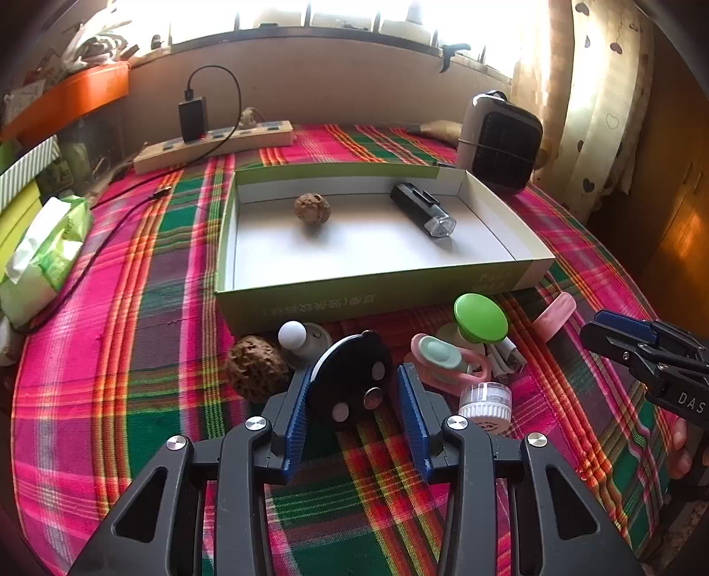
**Question:** How far does the brown ball located at (257, 367) lie from the point of view of this shot?
**Answer:** 10.5 centimeters.

**Question:** The walnut located at (312, 208) — depth?
**Answer:** 19.0 centimeters.

**Question:** Pick the farther one: the black torch located at (421, 208) or the shallow green-and-white box located at (377, 283).
**Answer:** The black torch.

**Question:** Depth reading at the spot at (302, 179)?
**Answer:** 22.3 centimeters.

